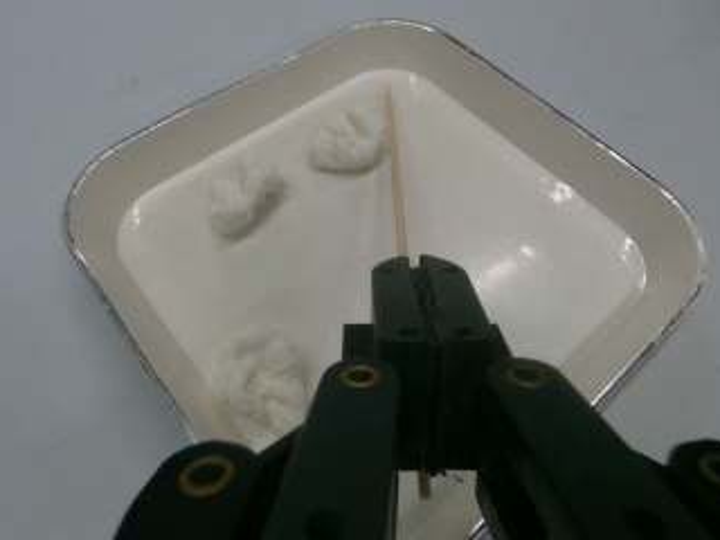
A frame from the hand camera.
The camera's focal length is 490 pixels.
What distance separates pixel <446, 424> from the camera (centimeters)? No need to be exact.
I'd say 8 cm.
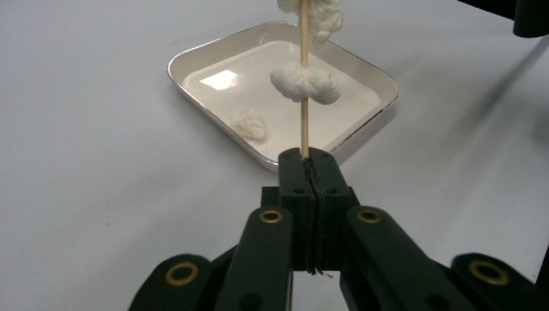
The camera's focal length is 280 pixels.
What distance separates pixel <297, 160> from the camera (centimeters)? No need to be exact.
I'd say 10 cm.
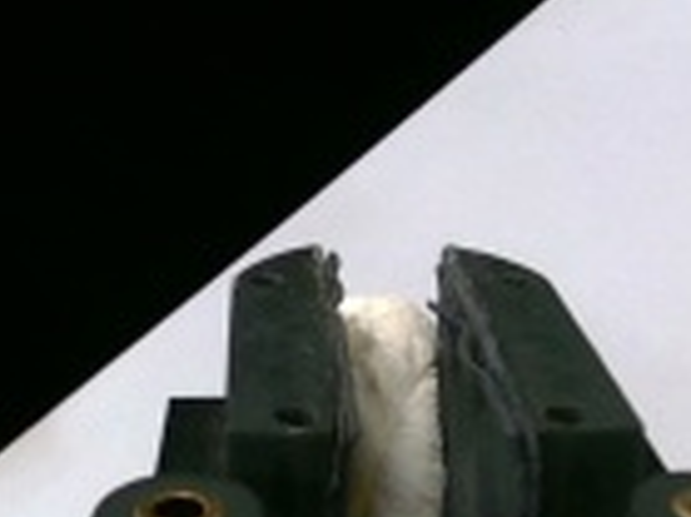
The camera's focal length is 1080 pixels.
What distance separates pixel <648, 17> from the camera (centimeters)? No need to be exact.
I'd say 50 cm.
